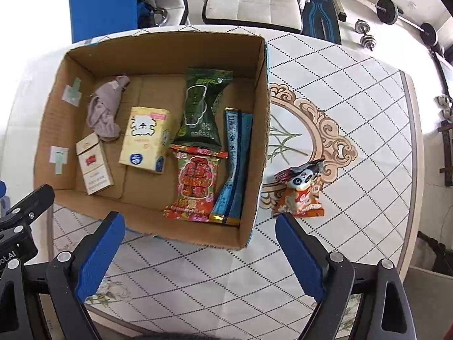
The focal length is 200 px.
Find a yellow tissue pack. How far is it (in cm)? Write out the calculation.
Position in the image: (144, 139)
Edge pixels: (140, 168), (153, 108)
Span in the image = sqrt((153 - 140)**2 + (168 - 108)**2) = 61 px
Real span ~ 9.3 cm
Depth = focal length * real span / span in the image = 200 * 9.3 / 61 = 30.5 cm
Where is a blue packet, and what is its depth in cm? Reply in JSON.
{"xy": [235, 165], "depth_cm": 27.3}
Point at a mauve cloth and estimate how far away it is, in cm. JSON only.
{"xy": [105, 110], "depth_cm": 31.0}
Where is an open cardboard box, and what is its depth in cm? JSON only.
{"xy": [49, 139], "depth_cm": 28.1}
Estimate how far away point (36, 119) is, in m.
0.408
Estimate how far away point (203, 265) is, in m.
0.302
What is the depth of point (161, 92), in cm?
34.3
